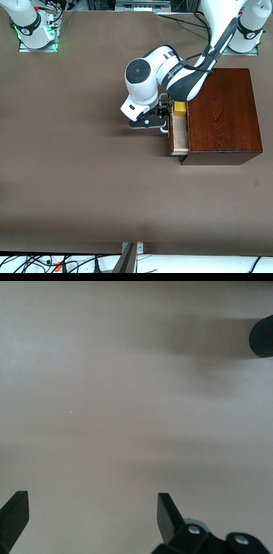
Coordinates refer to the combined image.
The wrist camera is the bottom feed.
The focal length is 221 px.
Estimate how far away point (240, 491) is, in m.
0.605
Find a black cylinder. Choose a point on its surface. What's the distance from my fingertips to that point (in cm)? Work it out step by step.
Where the fingertips would meet: at (95, 498), depth ~ 16.4 cm
Black cylinder: at (270, 338), depth ~ 45.6 cm
Forward = object depth - fingertip depth = 45.6 - 16.4 = 29.2 cm
Right of the fingertips ~ 34.7 cm
Down from the fingertips ~ -22.8 cm
Total distance = sqrt(forward**2 + right**2 + down**2) = sqrt(29.2**2 + 34.7**2 + (-22.8)**2) = 50.8 cm
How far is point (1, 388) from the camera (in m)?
0.549
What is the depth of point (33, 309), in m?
0.520
